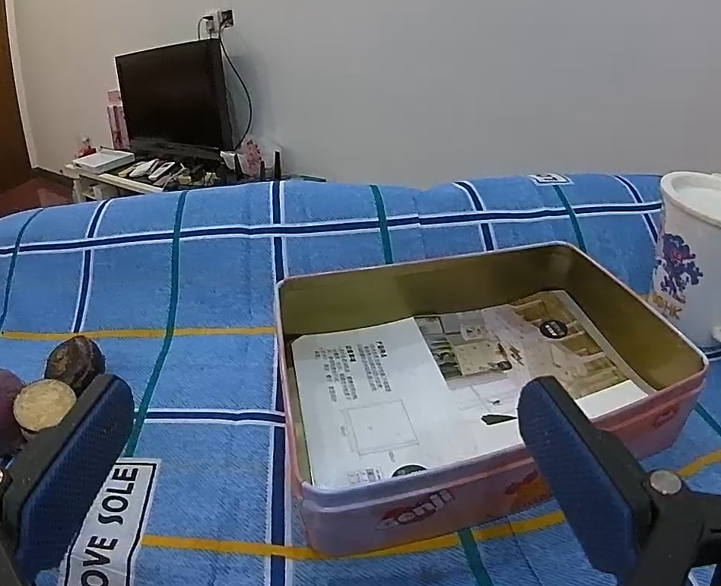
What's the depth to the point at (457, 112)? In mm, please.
about 1256 millimeters
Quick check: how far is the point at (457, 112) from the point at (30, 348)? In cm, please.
about 124.2 centimeters
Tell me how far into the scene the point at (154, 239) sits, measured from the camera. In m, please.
about 0.334 meters
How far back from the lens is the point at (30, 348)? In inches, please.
about 11.0 inches
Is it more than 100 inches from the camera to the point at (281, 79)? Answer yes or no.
no
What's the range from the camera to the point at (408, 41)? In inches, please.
about 48.3 inches
